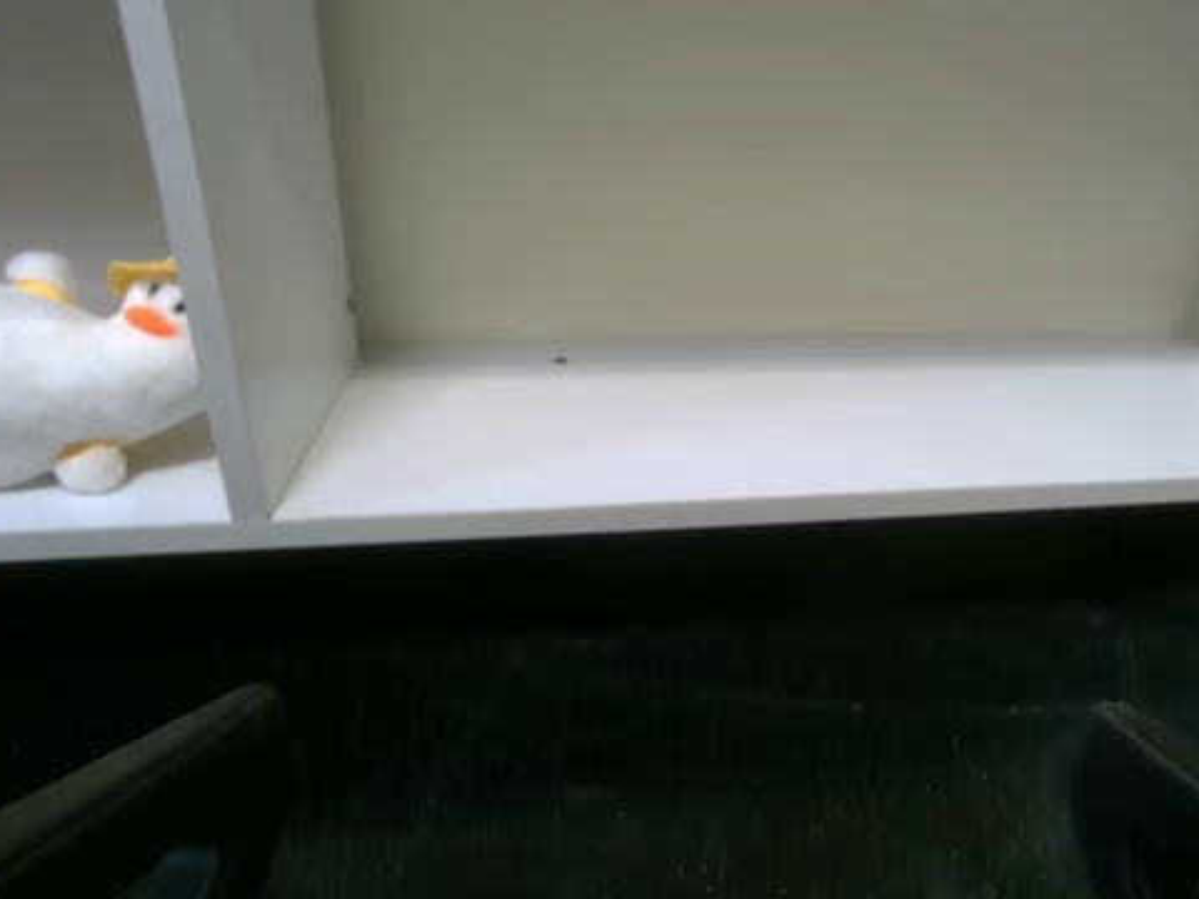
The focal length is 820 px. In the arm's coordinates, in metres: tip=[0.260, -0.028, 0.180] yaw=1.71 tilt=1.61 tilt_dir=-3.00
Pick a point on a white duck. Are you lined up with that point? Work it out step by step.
White duck: at (33, 385)
Going straight down, the gripper lands: below the image
Gap right in the image: about -0.231 m
Gap up in the image: about 0.184 m
Image right, in the arm's axes = (cos(yaw), sin(yaw)) = (cos(1.71), sin(1.71)) = (-0.139, 0.990)
Image up, in the arm's axes = (-sin(yaw), cos(yaw)) = (-0.990, -0.139)
Move = gap right * image right + gap up * image up = -0.231 * (-0.139, 0.990) + 0.184 * (-0.990, -0.139) = (-0.150, -0.254) m
Goal = tip + move = (0.260, -0.028) + (-0.150, -0.254) = (0.110, -0.282) m
Length of the move = sqrt((-0.150)^2 + (-0.254)^2) = 0.295 m
Lined up (within 0.02 m)? 0.295 >= 0.02, so no
